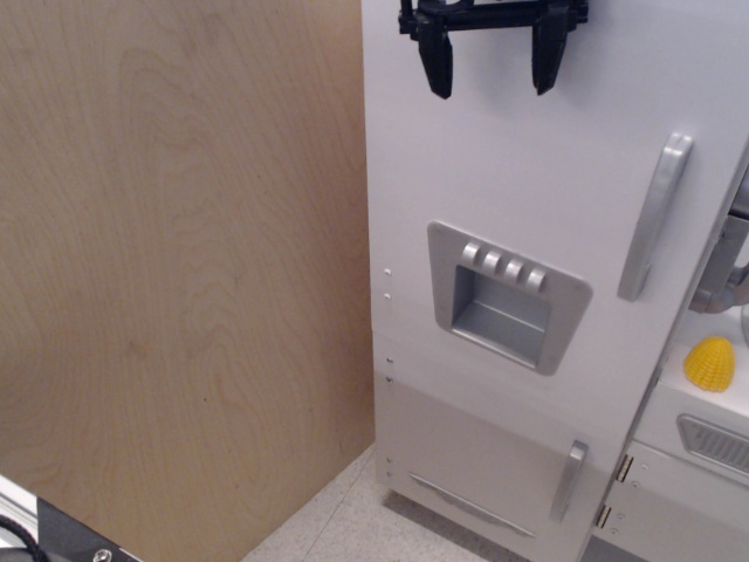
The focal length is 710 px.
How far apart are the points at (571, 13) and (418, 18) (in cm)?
8.1
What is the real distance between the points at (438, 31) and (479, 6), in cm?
2.7
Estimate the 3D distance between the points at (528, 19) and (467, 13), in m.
0.033
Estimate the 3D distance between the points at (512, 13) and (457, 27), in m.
0.030
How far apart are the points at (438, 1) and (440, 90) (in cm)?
4.8
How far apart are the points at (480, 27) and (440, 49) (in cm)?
2.4
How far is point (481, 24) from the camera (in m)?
0.386
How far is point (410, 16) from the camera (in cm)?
38.8
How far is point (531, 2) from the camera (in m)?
0.381
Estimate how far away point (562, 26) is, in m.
0.372
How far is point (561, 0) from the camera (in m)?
0.371
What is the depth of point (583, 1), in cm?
37.5
